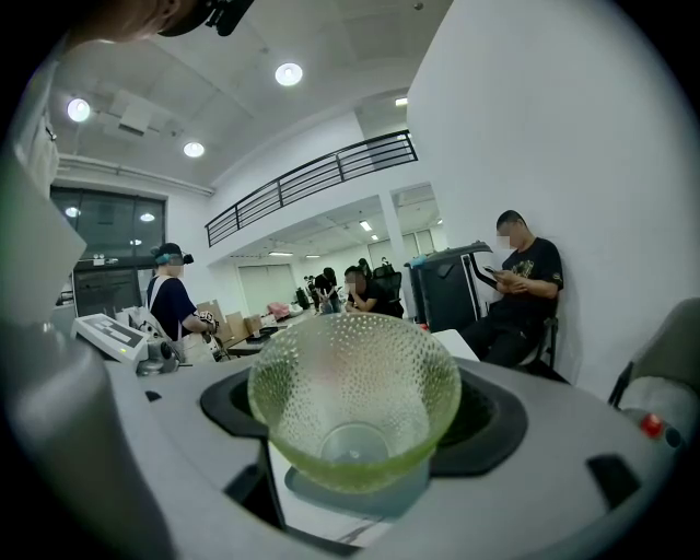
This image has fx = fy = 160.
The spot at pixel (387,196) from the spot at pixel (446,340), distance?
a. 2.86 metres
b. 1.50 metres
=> a
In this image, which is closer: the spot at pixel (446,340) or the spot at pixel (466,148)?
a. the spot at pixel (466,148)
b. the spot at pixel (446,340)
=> b
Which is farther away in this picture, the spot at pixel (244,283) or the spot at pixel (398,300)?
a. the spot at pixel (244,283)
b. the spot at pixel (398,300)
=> a
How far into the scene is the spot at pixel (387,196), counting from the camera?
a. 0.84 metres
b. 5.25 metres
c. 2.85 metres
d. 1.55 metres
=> c
